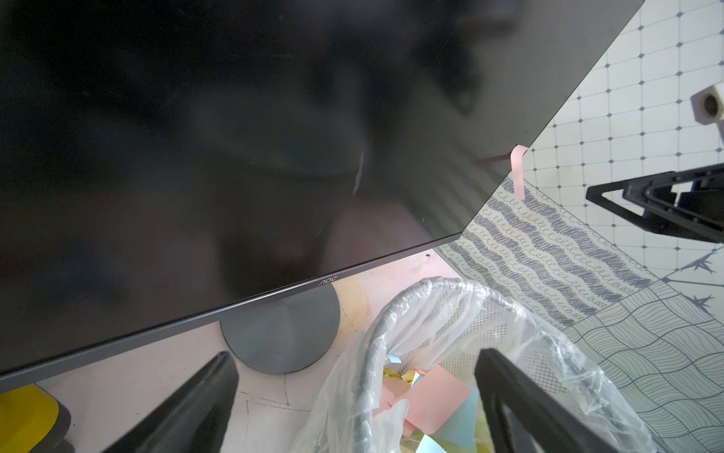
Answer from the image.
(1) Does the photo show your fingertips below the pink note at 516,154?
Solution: Yes.
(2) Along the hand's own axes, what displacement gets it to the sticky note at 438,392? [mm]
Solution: 91 millimetres to the right, 200 millimetres down and 110 millimetres forward.
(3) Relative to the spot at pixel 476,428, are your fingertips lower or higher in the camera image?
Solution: Higher.
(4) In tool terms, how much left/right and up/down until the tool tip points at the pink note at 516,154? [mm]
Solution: 231 millimetres to the right and 2 millimetres up.
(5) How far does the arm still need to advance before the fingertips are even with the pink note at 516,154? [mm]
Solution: Around 306 millimetres.
